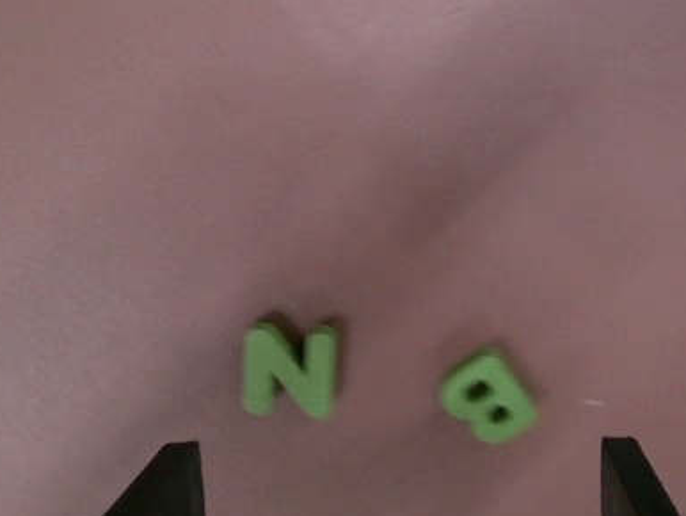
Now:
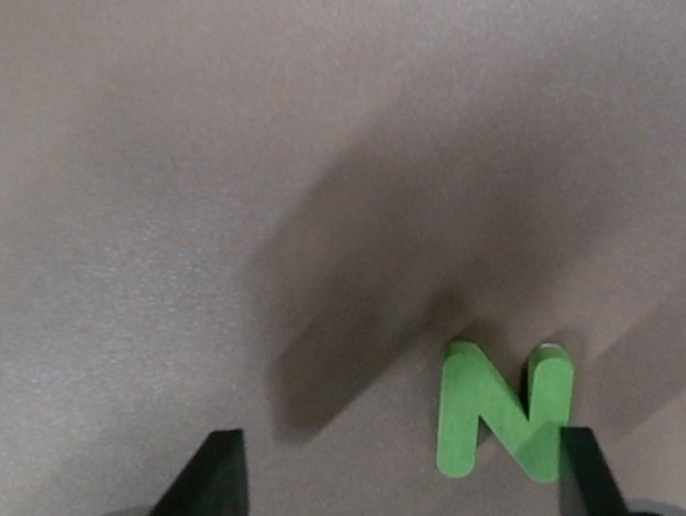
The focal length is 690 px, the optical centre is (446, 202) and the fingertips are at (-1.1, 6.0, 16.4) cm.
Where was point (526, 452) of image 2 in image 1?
[306, 398]
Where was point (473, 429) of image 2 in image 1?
[267, 381]
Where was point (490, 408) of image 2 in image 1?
[277, 366]
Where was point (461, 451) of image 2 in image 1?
[260, 396]
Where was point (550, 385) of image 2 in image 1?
[320, 351]
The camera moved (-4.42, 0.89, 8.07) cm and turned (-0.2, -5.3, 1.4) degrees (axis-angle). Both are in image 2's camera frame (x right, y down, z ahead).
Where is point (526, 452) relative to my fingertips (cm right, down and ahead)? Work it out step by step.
In image 1: (306, 398)
Lens distortion: small
Without the rotation = (306, 398) rotated by (0.2, 5.3, -1.4) degrees = (376, 395)
Shift in x = 376 - 526 = -150 px
Pixels from centre = 376 - 446 = -70 px
Depth = (focal length · move right - pixels from centre · move ahead) / shift = (690 · (-4.42) - (-70) · 8.07) / (-150) = (-3049.8 - (-564.9)) / (-150) = -2484.9 / (-150) = 16.6 cm
Right of the camera = (x - centre x) · depth / focal length = (526 - 446) · 16.6 / 690 = 1.9 cm
Down from the camera = (y - centre y) · depth / focal length = (452 - 202) · 16.6 / 690 = 6.0 cm
Offset = (right, down, depth) - fingertips = (1.9, 6.0, 16.6) - (-1.1, 6.0, 16.4) = (3.0, 0.0, 0.2) cm
Would the fingertips close on that exact spot? maybe
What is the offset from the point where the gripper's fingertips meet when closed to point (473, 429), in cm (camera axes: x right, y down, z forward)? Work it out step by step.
In image 1: (267, 381)
Lens distortion: small
Without the rotation = (267, 381) rotated by (0.2, 5.3, -1.4) degrees = (338, 379)
Shift in x = 338 - 473 = -135 px
Pixels from centre = 338 - 446 = -108 px
Depth = (focal length · move right - pixels from centre · move ahead) / shift = (690 · (-4.42) - (-108) · 8.07) / (-135) = (-3049.8 - (-871.56)) / (-135) = -2178.24 / (-135) = 16.1 cm
Right of the camera = (x - centre x) · depth / focal length = (473 - 446) · 16.1 / 690 = 0.6 cm
Down from the camera = (y - centre y) · depth / focal length = (429 - 202) · 16.1 / 690 = 5.3 cm
Offset = (right, down, depth) - fingertips = (0.6, 5.3, 16.1) - (-1.1, 6.0, 16.4) = (1.7, -0.7, -0.3) cm
Would the fingertips close on that exact spot? yes
